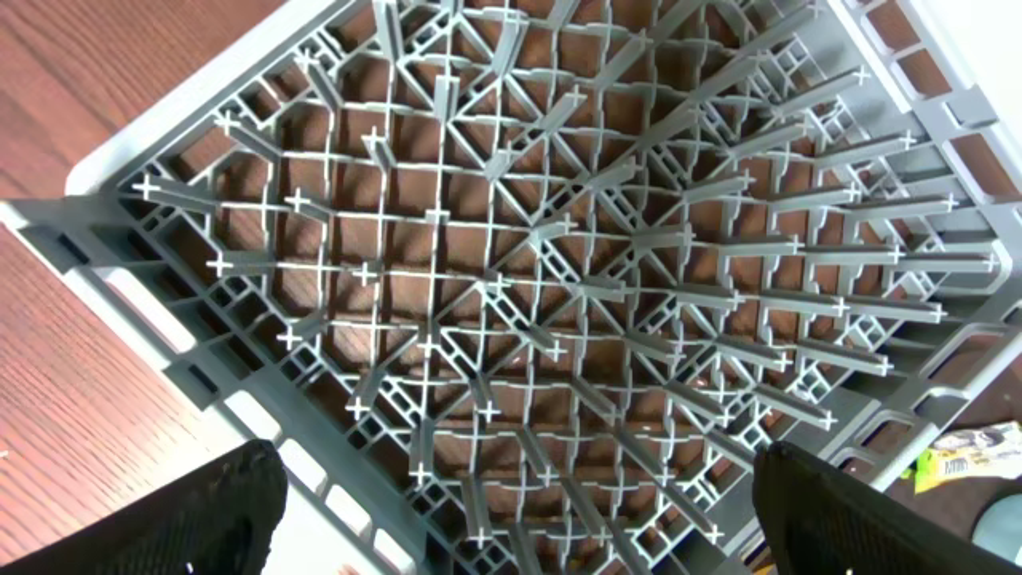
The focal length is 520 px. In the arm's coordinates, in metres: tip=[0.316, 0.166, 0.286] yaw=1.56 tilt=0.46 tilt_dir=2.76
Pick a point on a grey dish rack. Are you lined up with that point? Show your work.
Grey dish rack: pixel (491, 154)
Where the gripper would land: (443, 323)
Error right in the image ~ 0.034 m
Error up in the image ~ 0.124 m
Image right, in the arm's axes = (cos(yaw), sin(yaw)) = (cos(1.56), sin(1.56)) = (0.011, 1.000)
Image up, in the arm's axes = (-sin(yaw), cos(yaw)) = (-1.000, 0.011)
Move = error right * image right + error up * image up = 0.034 * (0.011, 1.000) + 0.124 * (-1.000, 0.011) = (-0.124, 0.035) m
Goal = tip + move = (0.316, 0.166) + (-0.124, 0.035) = (0.192, 0.201) m
Length of the move = sqrt((-0.124)**2 + 0.035**2) = 0.129 m
Lined up (within 0.02 m)? 0.129 >= 0.02, so no
